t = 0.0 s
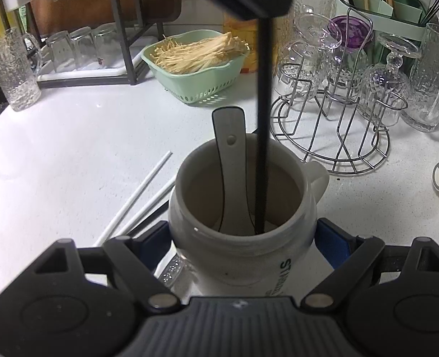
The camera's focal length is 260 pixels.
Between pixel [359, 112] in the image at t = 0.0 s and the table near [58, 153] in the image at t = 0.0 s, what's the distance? 17.2 inches
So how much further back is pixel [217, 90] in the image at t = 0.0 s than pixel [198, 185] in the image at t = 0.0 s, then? 9.4 inches
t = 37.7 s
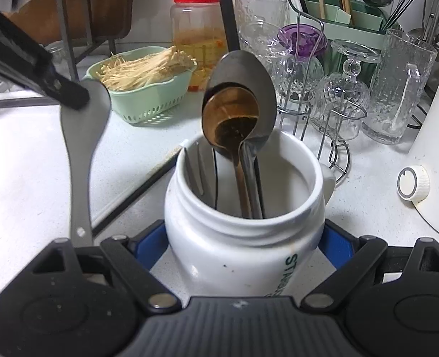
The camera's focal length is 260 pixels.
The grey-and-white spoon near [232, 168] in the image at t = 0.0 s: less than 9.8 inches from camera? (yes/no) yes
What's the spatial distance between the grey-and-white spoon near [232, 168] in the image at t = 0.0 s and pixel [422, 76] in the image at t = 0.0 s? 13.0 inches
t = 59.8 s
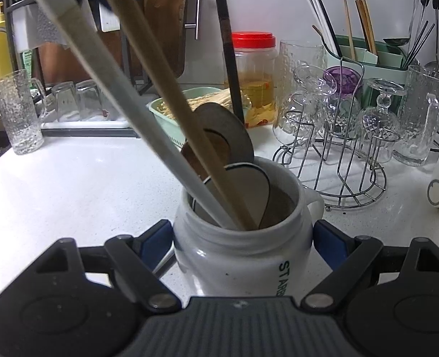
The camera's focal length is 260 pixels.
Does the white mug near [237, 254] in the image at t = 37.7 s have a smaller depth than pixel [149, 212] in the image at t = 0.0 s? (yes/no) yes
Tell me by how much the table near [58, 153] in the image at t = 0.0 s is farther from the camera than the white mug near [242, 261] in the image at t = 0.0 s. 8.9 inches
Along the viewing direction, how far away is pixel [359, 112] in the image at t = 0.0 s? 13.2 inches
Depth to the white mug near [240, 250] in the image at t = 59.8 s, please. 4.1 inches
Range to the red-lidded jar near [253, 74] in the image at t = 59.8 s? 17.1 inches
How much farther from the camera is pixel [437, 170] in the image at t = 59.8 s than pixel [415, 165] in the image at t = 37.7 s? 2.0 inches
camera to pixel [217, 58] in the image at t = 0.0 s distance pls 12.3 inches
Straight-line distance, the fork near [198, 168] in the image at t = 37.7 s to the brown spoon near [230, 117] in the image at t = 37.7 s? 1.1 inches
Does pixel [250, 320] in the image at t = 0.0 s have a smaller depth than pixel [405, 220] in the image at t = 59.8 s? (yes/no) yes
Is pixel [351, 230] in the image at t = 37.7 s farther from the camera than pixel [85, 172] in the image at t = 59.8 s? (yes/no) no
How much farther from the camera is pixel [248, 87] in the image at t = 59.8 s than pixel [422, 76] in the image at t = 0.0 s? 6.8 inches
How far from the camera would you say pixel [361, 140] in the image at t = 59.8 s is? 13.4 inches
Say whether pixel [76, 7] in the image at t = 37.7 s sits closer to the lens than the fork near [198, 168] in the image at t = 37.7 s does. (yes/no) no
